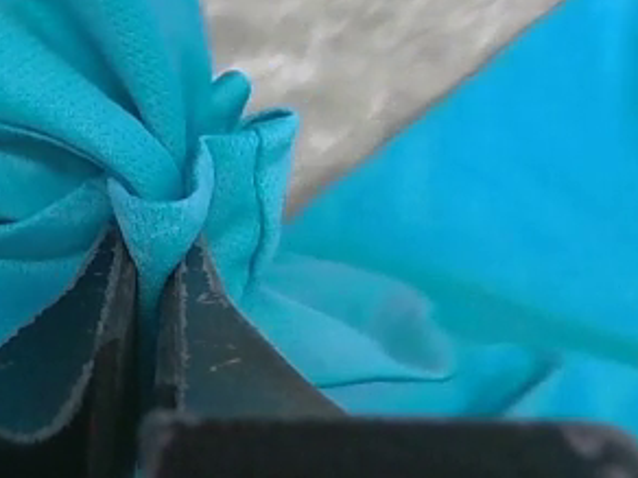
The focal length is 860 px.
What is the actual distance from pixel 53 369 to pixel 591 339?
1.145ft

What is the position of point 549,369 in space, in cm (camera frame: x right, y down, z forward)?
(9.5, 5.3, 38.1)

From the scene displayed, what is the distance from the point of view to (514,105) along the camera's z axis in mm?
395

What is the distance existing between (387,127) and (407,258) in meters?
0.055

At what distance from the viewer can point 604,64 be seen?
0.421m

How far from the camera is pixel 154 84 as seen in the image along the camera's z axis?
152 millimetres

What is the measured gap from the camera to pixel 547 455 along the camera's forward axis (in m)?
0.035

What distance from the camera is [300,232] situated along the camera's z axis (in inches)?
13.32

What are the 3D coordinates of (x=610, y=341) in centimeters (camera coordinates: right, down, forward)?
(12.7, 4.4, 40.4)

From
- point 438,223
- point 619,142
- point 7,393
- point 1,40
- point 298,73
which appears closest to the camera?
point 7,393

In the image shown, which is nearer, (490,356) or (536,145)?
(490,356)

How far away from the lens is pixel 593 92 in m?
0.416

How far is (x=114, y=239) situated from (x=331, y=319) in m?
0.194

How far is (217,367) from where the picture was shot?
8.7cm

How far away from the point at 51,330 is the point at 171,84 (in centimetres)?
7.1

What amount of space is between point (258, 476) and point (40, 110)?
129mm

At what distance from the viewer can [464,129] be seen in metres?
0.381

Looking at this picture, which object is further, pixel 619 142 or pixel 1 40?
pixel 619 142

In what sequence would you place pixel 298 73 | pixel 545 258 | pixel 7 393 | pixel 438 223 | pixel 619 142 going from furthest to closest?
pixel 619 142, pixel 545 258, pixel 438 223, pixel 298 73, pixel 7 393

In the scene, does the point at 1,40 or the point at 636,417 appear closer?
the point at 1,40

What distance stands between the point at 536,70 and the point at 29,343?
34.9 centimetres

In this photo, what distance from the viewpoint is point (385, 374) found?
330 mm

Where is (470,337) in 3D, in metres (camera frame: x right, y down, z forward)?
(0.061, 0.040, 0.372)
